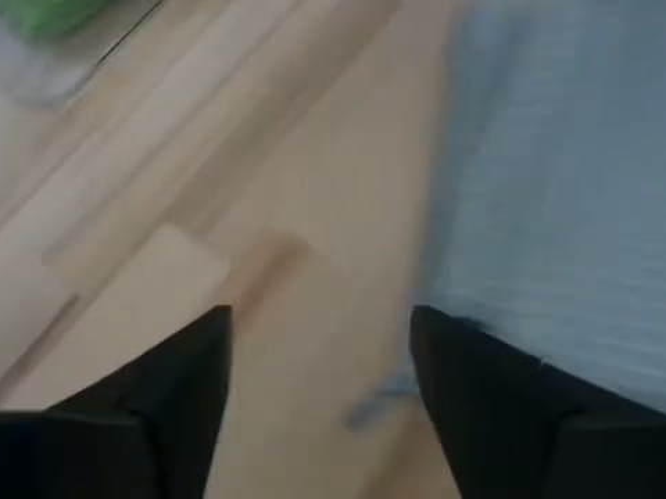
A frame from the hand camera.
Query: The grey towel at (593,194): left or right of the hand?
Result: right
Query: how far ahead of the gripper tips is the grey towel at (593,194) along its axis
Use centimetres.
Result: about 8.1 centimetres
